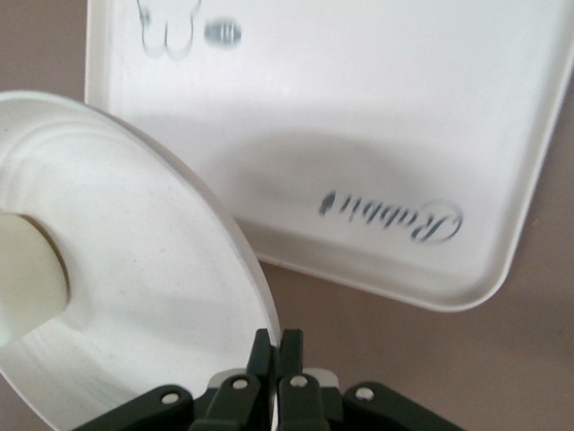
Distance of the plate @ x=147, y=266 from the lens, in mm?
Roughly 185 mm from the viewpoint.

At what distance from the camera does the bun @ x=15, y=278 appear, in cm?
That's 18.8 cm.

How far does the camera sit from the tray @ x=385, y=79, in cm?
Roughly 22.8 cm from the viewpoint.

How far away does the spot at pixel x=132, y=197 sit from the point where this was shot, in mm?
Approximately 170 mm.

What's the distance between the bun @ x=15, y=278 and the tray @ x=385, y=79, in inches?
approx 8.5 in

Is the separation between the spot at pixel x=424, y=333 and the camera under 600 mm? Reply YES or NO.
YES

